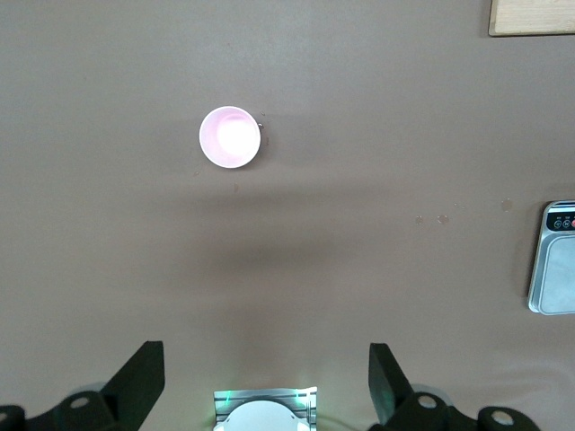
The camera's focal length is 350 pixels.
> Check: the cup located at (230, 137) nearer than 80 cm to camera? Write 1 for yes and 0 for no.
1
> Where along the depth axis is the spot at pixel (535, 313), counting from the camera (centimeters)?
63.3 cm.
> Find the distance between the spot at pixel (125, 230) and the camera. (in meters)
0.550 m.
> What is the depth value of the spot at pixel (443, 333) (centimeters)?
63.8 cm.
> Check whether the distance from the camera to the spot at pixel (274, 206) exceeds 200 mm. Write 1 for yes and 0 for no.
1
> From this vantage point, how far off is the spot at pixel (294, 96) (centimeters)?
50.2 cm.
